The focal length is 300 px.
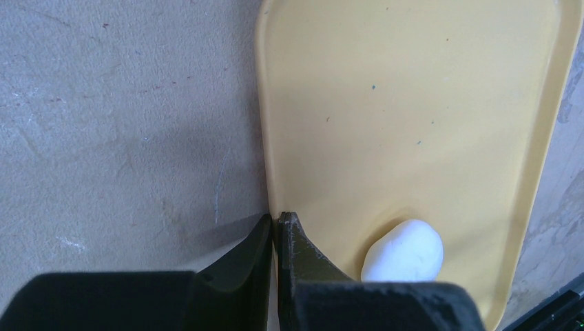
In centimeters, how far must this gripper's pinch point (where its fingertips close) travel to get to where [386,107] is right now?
8.1

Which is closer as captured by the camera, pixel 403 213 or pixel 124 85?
pixel 124 85

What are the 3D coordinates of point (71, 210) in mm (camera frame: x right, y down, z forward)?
(-87, 16, 113)

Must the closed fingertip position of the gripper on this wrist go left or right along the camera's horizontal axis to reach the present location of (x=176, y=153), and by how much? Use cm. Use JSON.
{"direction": "left", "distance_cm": 4.2}

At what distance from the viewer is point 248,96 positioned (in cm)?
12.9

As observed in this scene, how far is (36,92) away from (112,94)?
0.022 m

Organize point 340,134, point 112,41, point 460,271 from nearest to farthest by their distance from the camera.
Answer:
1. point 112,41
2. point 340,134
3. point 460,271

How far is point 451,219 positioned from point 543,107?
113 mm

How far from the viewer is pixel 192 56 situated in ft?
0.378

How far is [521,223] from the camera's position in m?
0.262

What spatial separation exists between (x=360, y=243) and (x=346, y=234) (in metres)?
0.014

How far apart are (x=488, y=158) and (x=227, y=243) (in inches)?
7.64

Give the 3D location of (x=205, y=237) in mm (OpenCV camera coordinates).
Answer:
(-43, 33, 141)

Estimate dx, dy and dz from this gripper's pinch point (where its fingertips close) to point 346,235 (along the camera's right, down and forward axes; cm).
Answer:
(3.8, 1.6, 3.0)

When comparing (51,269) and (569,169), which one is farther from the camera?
(569,169)

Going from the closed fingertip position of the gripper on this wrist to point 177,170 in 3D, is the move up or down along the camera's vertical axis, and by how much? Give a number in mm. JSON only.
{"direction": "up", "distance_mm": 23}

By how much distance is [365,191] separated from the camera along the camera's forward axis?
173mm

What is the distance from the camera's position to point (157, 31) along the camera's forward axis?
10.8 centimetres

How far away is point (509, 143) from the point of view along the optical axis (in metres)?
0.222

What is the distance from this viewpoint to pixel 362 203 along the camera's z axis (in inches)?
6.91

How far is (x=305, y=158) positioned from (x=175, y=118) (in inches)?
2.48

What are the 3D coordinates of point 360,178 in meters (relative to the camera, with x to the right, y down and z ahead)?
(0.036, 0.006, 0.169)

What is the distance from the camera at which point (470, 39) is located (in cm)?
17.2

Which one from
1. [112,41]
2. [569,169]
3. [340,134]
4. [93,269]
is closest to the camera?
[112,41]

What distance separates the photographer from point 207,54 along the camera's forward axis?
4.61 inches

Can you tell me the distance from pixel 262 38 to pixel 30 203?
0.354ft

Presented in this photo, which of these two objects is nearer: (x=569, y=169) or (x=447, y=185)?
(x=447, y=185)
